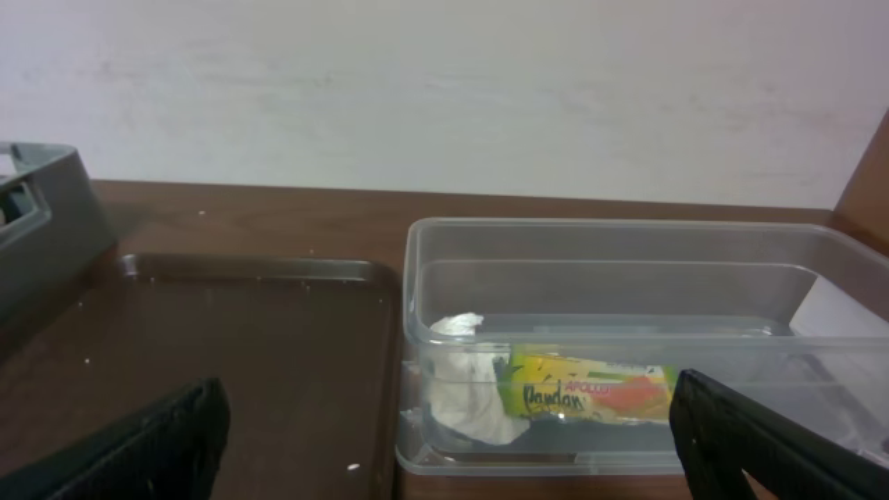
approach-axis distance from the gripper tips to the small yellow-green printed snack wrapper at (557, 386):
16 centimeters.
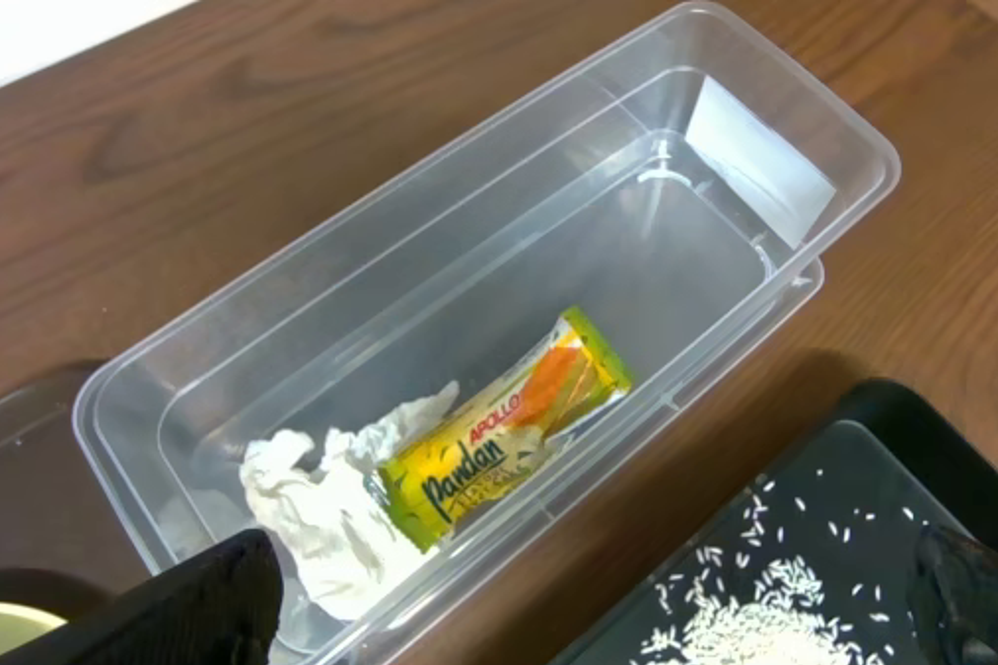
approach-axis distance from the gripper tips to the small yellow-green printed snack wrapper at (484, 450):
18 centimeters.
